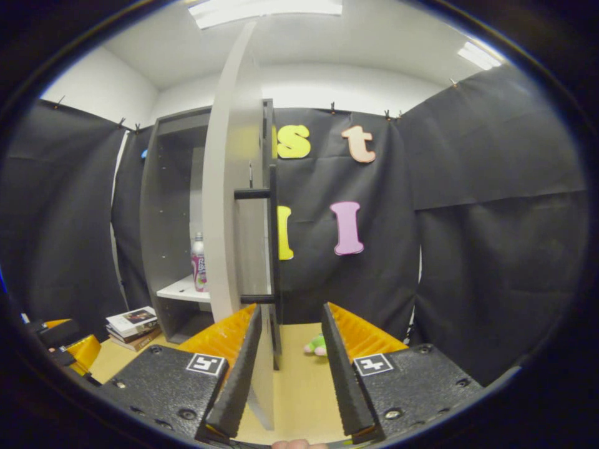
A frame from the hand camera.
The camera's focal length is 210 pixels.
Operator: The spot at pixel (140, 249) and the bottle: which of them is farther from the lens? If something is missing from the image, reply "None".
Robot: the spot at pixel (140, 249)
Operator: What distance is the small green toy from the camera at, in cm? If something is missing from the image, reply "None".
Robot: about 61.6 cm
